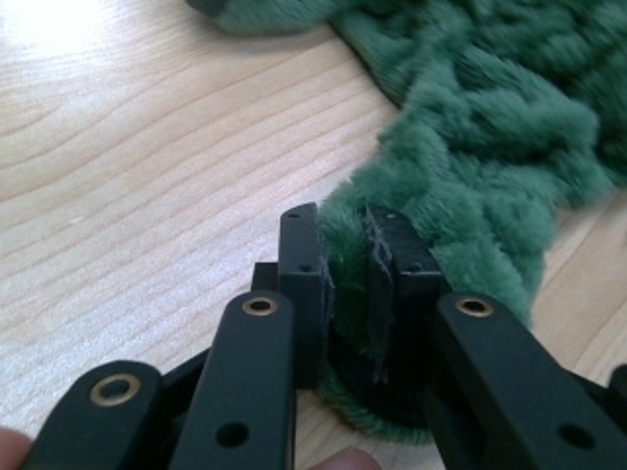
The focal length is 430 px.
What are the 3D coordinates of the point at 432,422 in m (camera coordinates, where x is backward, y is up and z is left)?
(-0.073, -0.032, -0.020)

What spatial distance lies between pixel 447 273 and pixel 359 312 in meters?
0.022

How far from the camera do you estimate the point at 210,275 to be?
105 millimetres

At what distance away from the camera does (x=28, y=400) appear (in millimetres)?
83

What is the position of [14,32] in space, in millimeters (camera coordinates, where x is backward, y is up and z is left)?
(-121, 60, 88)

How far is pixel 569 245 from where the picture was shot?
14.5 centimetres

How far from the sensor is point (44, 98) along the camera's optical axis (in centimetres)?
11.4

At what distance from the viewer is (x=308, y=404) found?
3.39 inches

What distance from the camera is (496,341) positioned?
0.213 feet

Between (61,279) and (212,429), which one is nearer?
(212,429)

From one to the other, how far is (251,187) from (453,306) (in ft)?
0.223

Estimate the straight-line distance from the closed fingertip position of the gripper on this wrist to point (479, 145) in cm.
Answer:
5.8

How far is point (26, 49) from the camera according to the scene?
0.120 m

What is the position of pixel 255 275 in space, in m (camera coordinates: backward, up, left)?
(-0.084, -0.008, 0.012)

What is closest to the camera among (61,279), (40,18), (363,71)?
(61,279)

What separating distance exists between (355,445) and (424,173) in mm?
67

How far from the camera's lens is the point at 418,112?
0.128 meters

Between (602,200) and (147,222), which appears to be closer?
(147,222)

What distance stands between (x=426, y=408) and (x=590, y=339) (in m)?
0.082

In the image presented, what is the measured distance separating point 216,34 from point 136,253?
8.5 centimetres

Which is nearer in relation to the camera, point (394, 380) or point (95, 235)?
point (394, 380)

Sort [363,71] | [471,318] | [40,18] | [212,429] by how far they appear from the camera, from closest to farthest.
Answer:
[212,429]
[471,318]
[40,18]
[363,71]

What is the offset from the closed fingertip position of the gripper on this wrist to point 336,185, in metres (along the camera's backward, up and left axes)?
(-0.013, 0.022, -0.001)

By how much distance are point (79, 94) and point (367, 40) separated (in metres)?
0.099

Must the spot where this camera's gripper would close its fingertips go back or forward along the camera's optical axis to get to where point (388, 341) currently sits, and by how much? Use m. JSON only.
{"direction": "back", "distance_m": 0.035}

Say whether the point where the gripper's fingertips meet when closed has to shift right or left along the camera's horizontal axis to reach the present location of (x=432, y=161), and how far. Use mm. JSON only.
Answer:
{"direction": "right", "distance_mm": 26}

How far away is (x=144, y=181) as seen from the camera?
112mm
